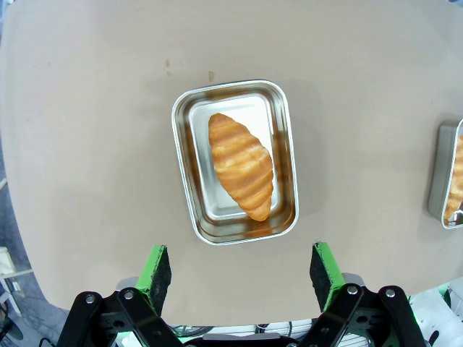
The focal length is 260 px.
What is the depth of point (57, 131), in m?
0.33
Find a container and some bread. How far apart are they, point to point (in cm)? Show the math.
Container: pixel (256, 103), depth ≈ 32.0 cm
Bread: pixel (243, 166), depth ≈ 29.6 cm
Offset in the image plane ≈ 8.3 cm
Depth offset = 32.0 - 29.6 = 2.4 cm
Straight-line distance = √(offset in the image plane² + depth offset²) = √(8.3² + 2.4²) = 8.6 cm
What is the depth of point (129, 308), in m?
0.08
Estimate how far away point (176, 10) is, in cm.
28.8
